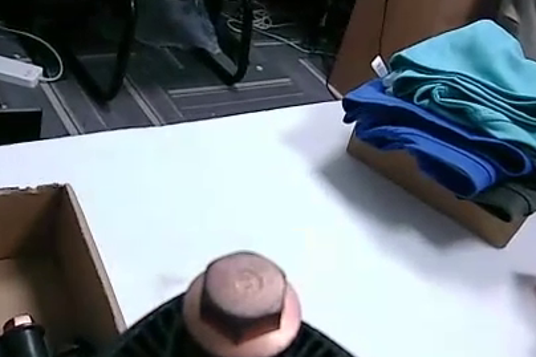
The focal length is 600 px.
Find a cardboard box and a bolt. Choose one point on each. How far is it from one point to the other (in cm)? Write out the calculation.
Cardboard box: at (396, 165), depth ≈ 45.5 cm
Bolt: at (243, 297), depth ≈ 11.0 cm
Gap in the image plane ≈ 11.9 cm
Depth gap = 45.5 - 11.0 = 34.5 cm
Straight-line distance = √(gap in the image plane² + depth gap²) = √(11.9² + 34.5²) = 36.5 cm
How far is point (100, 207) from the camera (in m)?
0.365
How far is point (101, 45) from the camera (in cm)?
145.9
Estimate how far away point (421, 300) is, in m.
0.383
